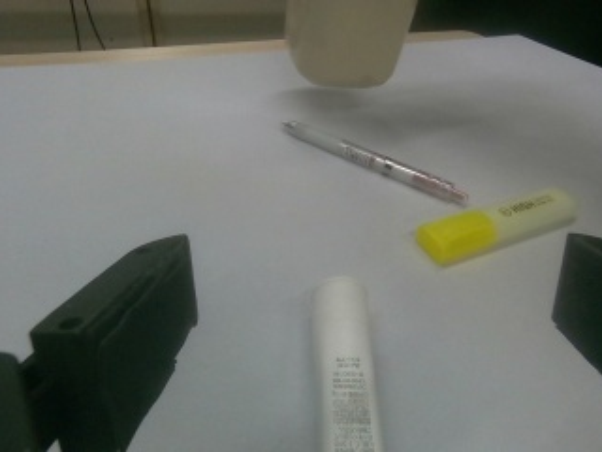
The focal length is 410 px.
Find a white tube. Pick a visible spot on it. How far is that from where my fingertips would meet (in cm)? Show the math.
Where the fingertips would meet: pixel (369, 253), depth ≈ 11.4 cm
White tube: pixel (345, 362), depth ≈ 14.4 cm
Ahead = object depth - fingertip depth = 14.4 - 11.4 = 3.0 cm
Right of the fingertips ≈ -0.6 cm
Down from the fingertips ≈ 4.1 cm
Distance = sqrt(ahead^2 + right^2 + down^2) = sqrt(3.0^2 + (-0.6)^2 + 4.1^2) = 5.1 cm
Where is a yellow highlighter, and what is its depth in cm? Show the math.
Position in the image: (475, 230)
Edge pixels: (491, 205), (503, 245)
Size in the image = sqrt((503 - 491)^2 + (245 - 205)^2) = 42 px
Real size ≈ 2.5 cm
Depth = focal length * real size / size in the image = 410 * 2.5 / 42 = 24.4 cm
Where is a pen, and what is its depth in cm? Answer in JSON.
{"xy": [360, 155], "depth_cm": 28.7}
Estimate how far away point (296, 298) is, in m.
0.194
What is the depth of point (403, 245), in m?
0.232
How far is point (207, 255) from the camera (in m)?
0.208
